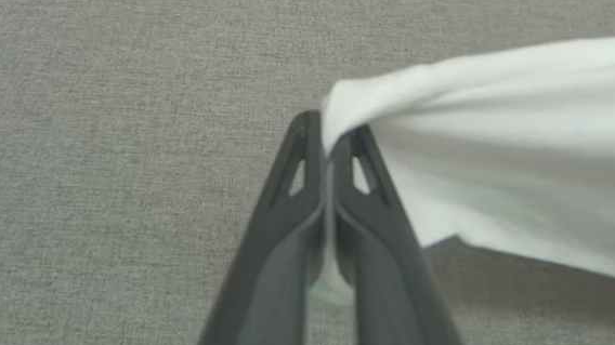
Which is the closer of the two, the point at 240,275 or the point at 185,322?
the point at 240,275

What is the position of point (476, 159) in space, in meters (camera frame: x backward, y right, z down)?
(-0.117, 0.037, -0.003)

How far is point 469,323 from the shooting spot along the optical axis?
19.8 cm

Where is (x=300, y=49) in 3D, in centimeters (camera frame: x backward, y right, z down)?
(-24.2, -0.4, -5.8)

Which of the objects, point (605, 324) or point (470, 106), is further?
point (605, 324)

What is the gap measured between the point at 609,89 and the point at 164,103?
0.561ft

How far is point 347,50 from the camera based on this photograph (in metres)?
0.244

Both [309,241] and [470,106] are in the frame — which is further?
[470,106]

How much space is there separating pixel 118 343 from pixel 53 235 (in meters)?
0.047

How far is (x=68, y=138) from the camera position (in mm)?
215

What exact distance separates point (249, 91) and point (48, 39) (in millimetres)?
98

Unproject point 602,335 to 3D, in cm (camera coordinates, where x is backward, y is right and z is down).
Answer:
(-19.9, 10.6, 5.9)

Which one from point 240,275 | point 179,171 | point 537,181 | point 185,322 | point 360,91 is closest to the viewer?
point 240,275

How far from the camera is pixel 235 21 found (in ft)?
0.813

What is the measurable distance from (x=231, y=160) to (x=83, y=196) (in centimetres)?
5.8

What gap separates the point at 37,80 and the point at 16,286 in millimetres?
89

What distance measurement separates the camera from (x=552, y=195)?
0.126 metres

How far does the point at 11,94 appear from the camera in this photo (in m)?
0.223

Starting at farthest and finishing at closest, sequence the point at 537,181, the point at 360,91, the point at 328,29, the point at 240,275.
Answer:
the point at 328,29 > the point at 537,181 > the point at 360,91 > the point at 240,275

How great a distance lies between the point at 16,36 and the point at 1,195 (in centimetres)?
8.1

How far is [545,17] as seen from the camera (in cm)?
26.3

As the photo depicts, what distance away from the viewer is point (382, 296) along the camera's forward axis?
0.233ft

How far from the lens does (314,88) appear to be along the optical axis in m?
0.233
